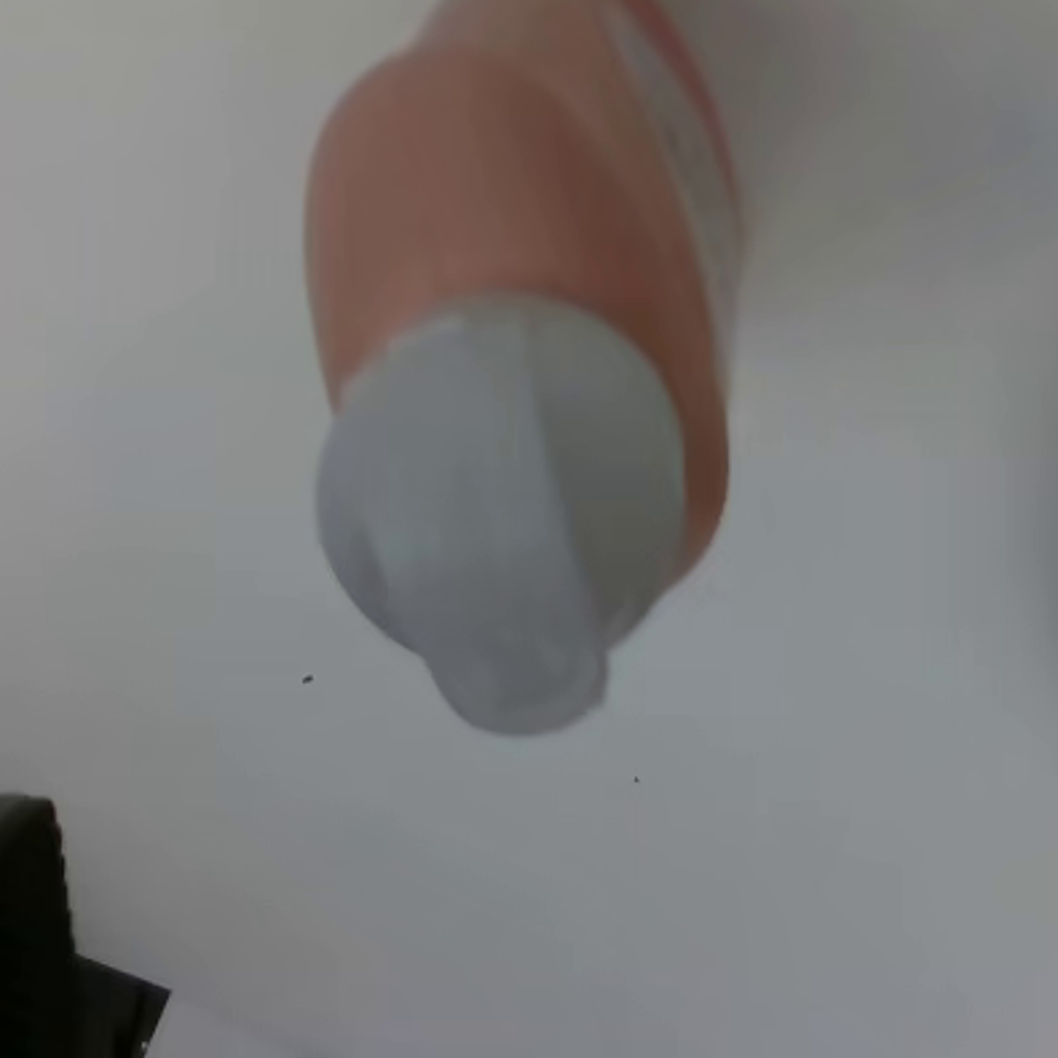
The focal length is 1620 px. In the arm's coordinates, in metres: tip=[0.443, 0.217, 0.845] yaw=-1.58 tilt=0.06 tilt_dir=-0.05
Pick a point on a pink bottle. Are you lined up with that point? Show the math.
Pink bottle: at (526, 234)
Going straight down, the gripper lands at: (591, 354)
Gap right in the image ≈ -0.007 m
Gap up in the image ≈ 0.036 m
Image right, in the arm's axes = (cos(yaw), sin(yaw)) = (cos(-1.58), sin(-1.58)) = (-0.009, -1.000)
Image up, in the arm's axes = (-sin(yaw), cos(yaw)) = (1.000, -0.009)
Move = gap right · image right + gap up · image up = -0.007 · (-0.009, -1.000) + 0.036 · (1.000, -0.009) = (0.036, 0.007) m
Goal = tip + move = (0.443, 0.217) + (0.036, 0.007) = (0.479, 0.224) m
Distance to move = √(0.036² + 0.007²) = 0.037 m
Lined up (within 0.02 m)? 0.037 ≥ 0.02, so no
